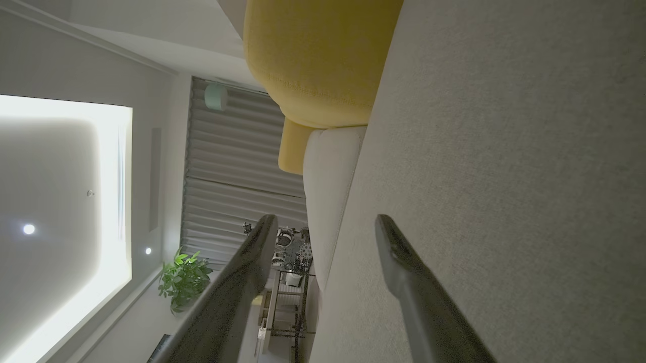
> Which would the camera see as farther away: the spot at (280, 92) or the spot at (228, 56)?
Looking at the spot at (280, 92) and the spot at (228, 56), the one further back is the spot at (228, 56).
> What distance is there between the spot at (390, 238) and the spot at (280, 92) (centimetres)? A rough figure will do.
Straight-line distance, the spot at (390, 238) to the spot at (280, 92): 61 cm.
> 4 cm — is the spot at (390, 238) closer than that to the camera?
no
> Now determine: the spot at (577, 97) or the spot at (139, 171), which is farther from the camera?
Looking at the spot at (577, 97) and the spot at (139, 171), the one further back is the spot at (139, 171).
